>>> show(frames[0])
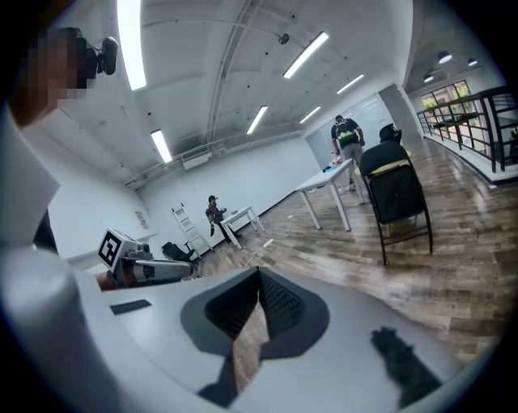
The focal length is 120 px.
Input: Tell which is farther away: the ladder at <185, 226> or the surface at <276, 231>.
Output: the ladder at <185, 226>
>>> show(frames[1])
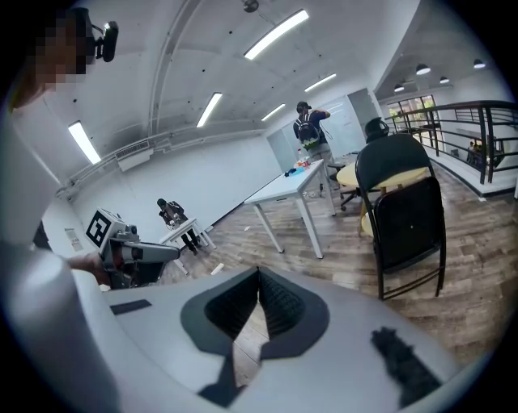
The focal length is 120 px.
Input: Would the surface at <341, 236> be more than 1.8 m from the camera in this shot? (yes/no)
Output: no
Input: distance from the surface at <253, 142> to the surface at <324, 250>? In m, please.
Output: 5.65 m
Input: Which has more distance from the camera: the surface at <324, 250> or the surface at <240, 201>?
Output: the surface at <240, 201>
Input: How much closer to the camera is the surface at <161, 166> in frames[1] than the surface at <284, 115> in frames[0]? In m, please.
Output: 1.94 m
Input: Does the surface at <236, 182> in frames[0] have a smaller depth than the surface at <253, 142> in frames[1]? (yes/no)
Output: yes
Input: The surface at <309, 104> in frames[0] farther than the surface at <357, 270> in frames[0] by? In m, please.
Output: 3.77 m
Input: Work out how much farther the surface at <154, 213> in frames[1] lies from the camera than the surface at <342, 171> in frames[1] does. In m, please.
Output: 1.98 m
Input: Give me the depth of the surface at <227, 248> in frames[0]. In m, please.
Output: 3.28 m
